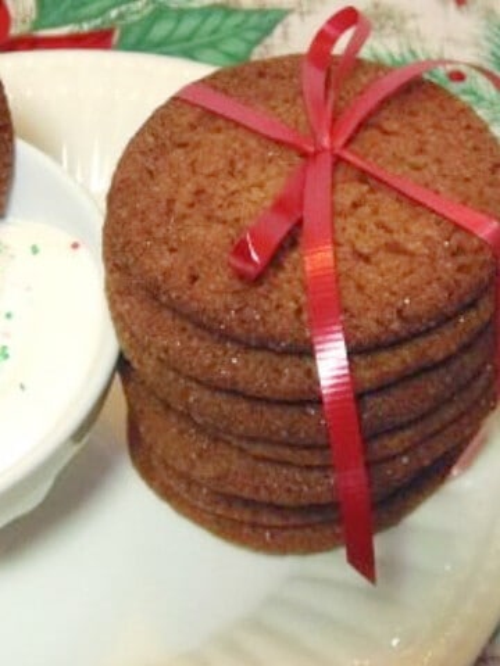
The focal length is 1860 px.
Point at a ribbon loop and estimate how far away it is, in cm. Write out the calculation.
Location: (322, 64)
Opposite edges: (317, 144), (347, 7)
Span in the image = √((347 - 317)² + (144 - 7)²) = 140 px
Real span ≈ 2.9 cm
Depth = focal length × real span / span in the image = 1860 × 2.9 / 140 = 38.5 cm
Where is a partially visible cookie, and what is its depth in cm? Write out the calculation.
Location: (265, 362)
Opposite edges: (118, 332), (471, 340)
Span in the image = √((471 - 118)² + (340 - 332)²) = 353 px
Real span ≈ 6.6 cm
Depth = focal length × real span / span in the image = 1860 × 6.6 / 353 = 34.8 cm
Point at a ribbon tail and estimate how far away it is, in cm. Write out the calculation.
Location: (336, 368)
Opposite edges: (311, 160), (370, 580)
Span in the image = √((370 - 311)² + (580 - 160)²) = 424 px
Real span ≈ 7.9 cm
Depth = focal length × real span / span in the image = 1860 × 7.9 / 424 = 34.7 cm
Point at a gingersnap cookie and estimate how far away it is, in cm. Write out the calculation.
Location: (310, 412)
Opposite edges: (165, 401), (490, 362)
Span in the image = √((490 - 165)² + (401 - 362)²) = 327 px
Real span ≈ 6.2 cm
Depth = focal length × real span / span in the image = 1860 × 6.2 / 327 = 35.3 cm
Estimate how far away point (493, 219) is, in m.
0.356
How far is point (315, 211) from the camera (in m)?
0.353
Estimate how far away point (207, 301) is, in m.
0.344
